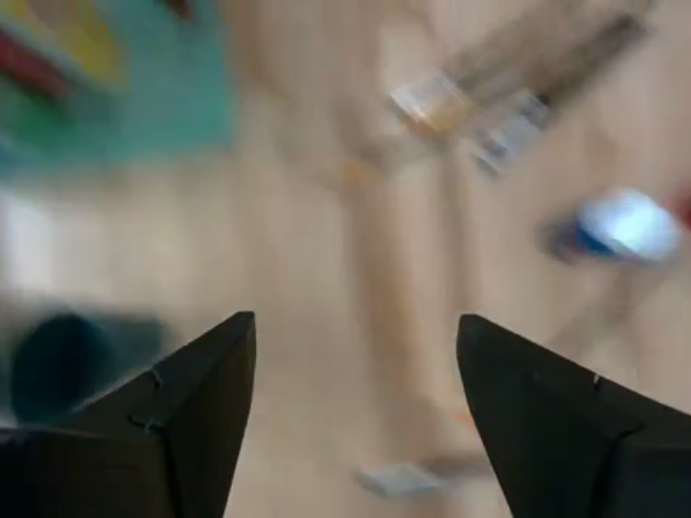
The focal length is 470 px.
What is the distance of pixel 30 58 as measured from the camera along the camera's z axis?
0.334m

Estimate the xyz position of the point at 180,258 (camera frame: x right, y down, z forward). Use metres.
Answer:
(-0.132, -0.001, 0.366)

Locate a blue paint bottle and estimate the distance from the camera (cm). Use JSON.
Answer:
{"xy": [624, 226], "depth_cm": 24.2}

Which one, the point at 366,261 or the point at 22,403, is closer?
the point at 22,403

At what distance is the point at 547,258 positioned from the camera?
13.33 inches

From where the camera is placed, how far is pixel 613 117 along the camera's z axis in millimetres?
340

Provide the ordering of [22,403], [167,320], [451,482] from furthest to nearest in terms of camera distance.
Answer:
[167,320] → [451,482] → [22,403]

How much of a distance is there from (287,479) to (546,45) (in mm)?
374

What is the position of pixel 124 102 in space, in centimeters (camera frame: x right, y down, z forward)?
(-18.5, -13.1, 37.8)

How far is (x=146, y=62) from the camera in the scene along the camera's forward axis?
37.8 centimetres

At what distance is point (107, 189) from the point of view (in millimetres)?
376

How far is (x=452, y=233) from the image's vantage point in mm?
346

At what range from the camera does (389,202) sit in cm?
35.2

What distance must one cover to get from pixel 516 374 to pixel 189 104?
36.1 centimetres

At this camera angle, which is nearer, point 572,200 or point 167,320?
point 572,200

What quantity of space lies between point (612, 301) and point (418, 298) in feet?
0.435

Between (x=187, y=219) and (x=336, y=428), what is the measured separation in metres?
0.199

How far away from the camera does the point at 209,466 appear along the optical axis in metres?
0.074
